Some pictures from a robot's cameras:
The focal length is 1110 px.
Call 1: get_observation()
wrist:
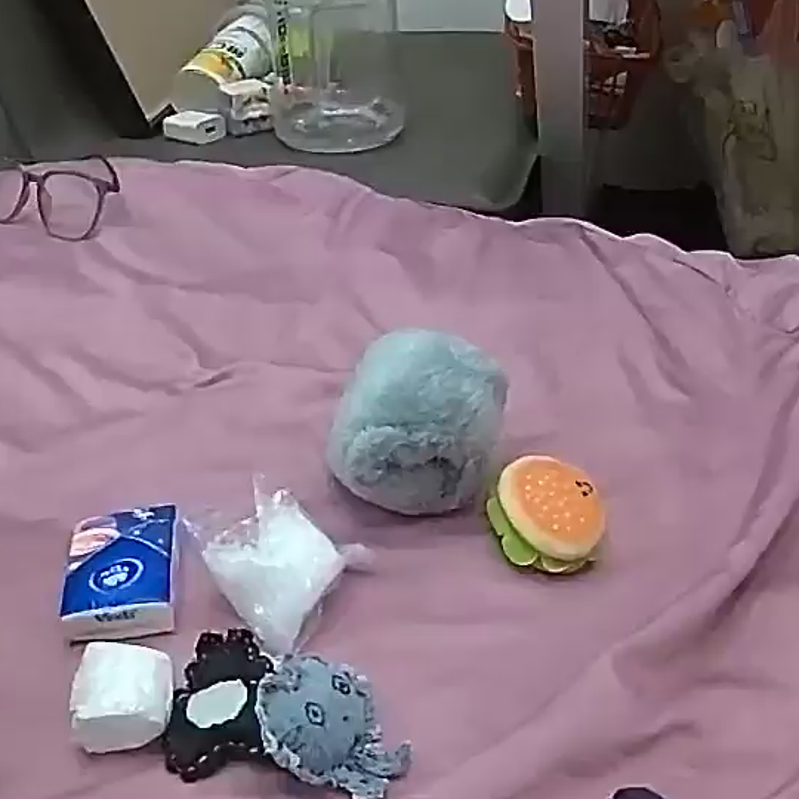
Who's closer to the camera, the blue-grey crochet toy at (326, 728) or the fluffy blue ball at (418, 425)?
The blue-grey crochet toy

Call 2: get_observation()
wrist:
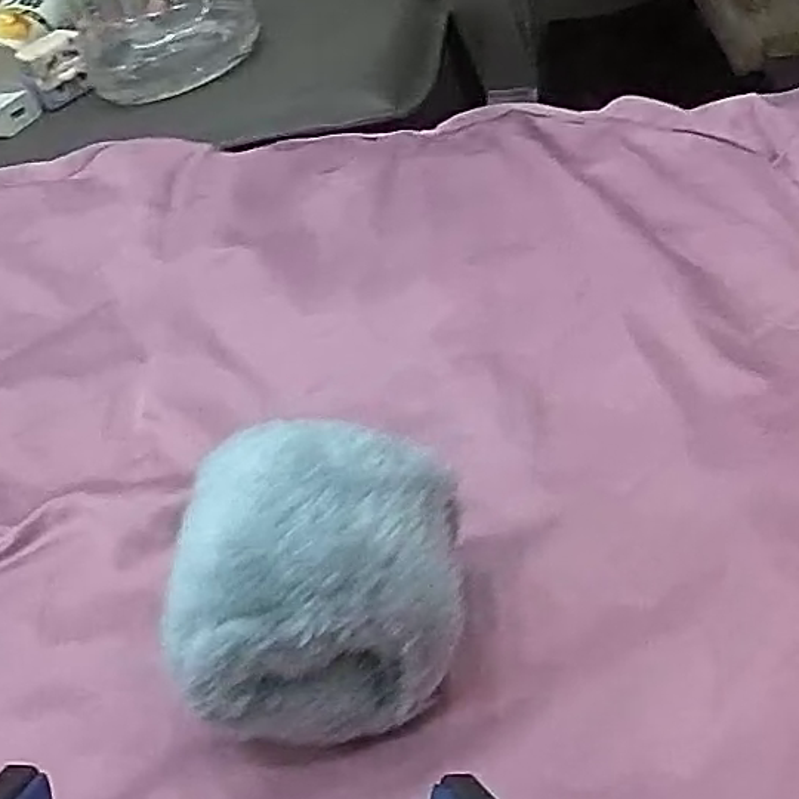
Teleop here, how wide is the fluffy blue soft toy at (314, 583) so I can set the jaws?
Roughly 7.6 centimetres

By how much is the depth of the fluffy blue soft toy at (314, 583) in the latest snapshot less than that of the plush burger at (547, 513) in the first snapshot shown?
23.7 centimetres

